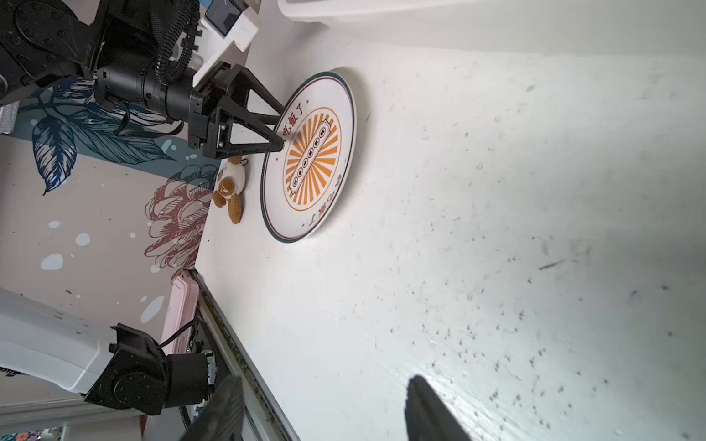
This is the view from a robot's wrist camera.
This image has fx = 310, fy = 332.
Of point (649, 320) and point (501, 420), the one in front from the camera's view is point (649, 320).
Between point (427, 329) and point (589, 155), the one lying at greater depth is point (427, 329).
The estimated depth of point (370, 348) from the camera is 23.9 centimeters.
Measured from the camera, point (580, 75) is 17.1 centimeters away.
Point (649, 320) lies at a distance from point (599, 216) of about 4.4 centimeters.
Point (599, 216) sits 15.5 centimeters from the camera.
